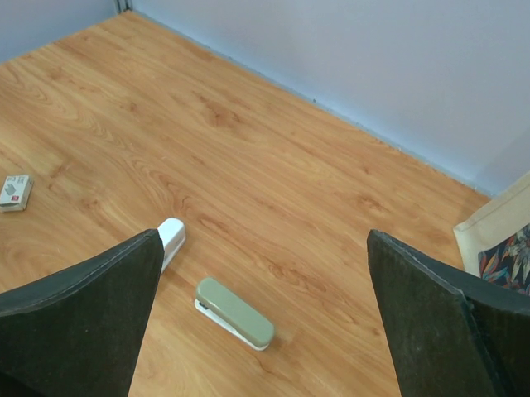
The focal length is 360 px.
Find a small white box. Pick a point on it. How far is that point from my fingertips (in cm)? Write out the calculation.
Where the fingertips would meet: at (252, 239), depth ≈ 14.9 cm
Small white box: at (18, 184), depth ≈ 51.3 cm
Forward = object depth - fingertip depth = 51.3 - 14.9 = 36.4 cm
Right of the fingertips ≈ -35.6 cm
Down from the fingertips ≈ -3.6 cm
Distance = √(forward² + right² + down²) = √(36.4² + (-35.6)² + (-3.6)²) = 51.0 cm
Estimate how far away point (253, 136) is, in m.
0.64
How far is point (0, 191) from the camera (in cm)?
52.1
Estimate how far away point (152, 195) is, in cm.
54.3
